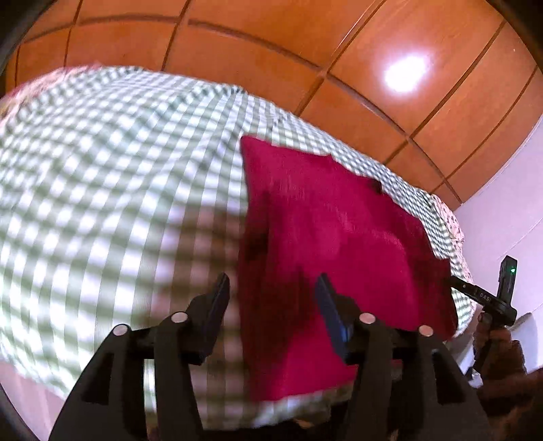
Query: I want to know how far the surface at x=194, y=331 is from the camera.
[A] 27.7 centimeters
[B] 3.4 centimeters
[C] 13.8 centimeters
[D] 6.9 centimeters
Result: D
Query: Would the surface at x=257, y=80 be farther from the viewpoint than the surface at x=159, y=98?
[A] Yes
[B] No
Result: A
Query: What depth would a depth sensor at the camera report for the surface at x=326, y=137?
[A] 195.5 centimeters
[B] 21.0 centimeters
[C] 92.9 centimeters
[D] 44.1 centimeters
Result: D
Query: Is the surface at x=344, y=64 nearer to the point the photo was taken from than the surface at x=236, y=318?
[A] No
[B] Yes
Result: A
